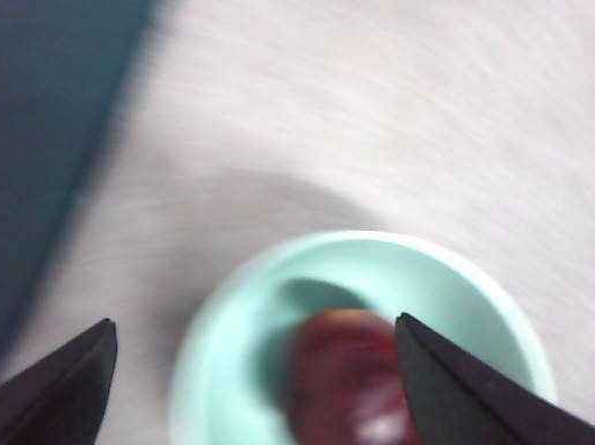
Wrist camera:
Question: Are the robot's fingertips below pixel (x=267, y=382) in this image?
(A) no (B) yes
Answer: (A)

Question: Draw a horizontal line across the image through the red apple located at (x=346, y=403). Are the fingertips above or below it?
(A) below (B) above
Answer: (B)

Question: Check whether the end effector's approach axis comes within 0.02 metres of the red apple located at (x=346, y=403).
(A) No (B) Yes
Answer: (A)

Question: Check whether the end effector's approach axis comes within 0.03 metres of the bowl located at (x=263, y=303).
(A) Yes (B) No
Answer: (B)

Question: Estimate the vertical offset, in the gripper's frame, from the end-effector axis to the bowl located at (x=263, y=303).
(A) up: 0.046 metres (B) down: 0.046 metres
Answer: (B)

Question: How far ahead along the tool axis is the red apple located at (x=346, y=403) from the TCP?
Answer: 0.027 metres

